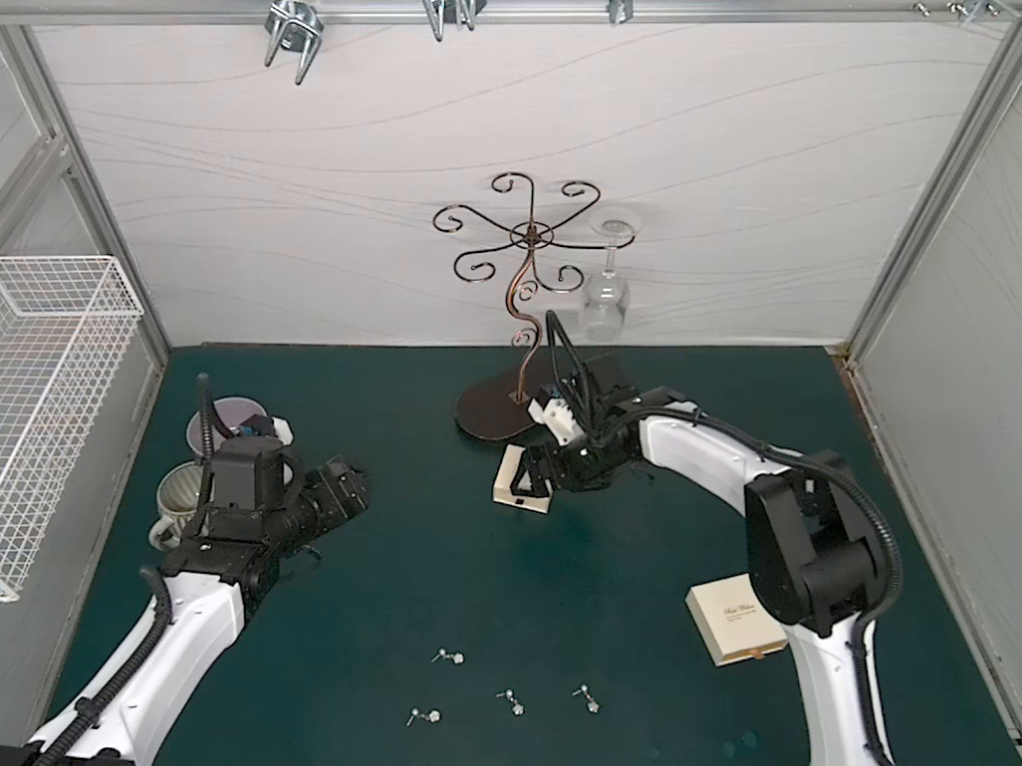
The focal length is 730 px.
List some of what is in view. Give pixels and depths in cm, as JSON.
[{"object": "white wire basket", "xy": [30, 359], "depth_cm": 78.3}, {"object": "clear wine glass", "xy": [606, 297], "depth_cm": 98.3}, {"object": "aluminium cross rail", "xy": [505, 1], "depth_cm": 80.9}, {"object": "bronze scroll stand rod", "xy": [535, 346], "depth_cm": 108.4}]
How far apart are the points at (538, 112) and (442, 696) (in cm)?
74.5
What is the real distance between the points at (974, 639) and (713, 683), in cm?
36.8
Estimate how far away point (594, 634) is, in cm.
91.9
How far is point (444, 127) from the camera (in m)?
0.97
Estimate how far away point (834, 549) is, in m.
0.61
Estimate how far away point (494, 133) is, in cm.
98.2
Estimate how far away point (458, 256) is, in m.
0.89
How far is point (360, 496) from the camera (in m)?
0.78
